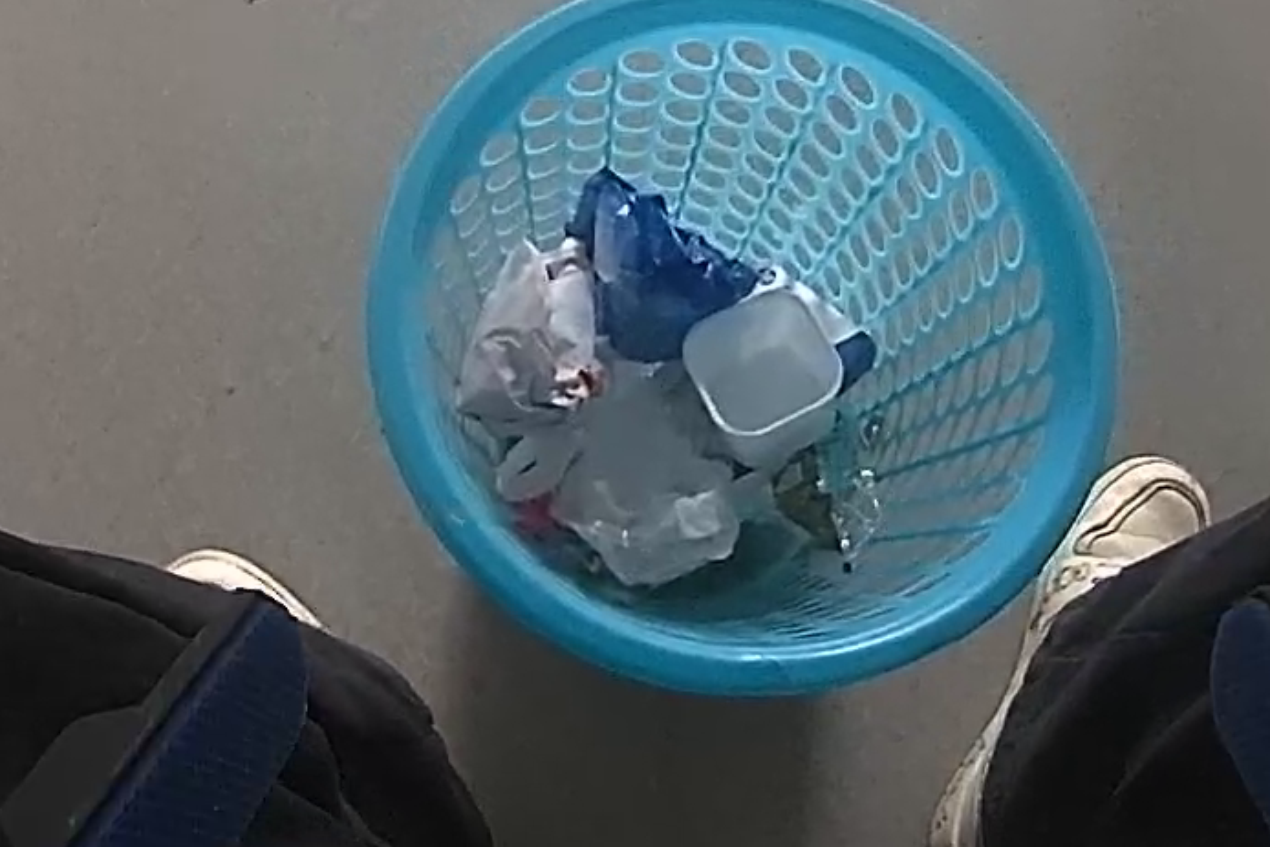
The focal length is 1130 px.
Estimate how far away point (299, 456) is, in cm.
57.2
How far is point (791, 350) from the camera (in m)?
0.494
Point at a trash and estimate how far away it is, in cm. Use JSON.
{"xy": [665, 278], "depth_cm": 48.5}
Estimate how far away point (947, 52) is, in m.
0.434
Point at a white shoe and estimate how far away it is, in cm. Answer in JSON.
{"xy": [1142, 502], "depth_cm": 61.5}
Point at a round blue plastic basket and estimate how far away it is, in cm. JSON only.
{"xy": [817, 130], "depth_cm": 49.6}
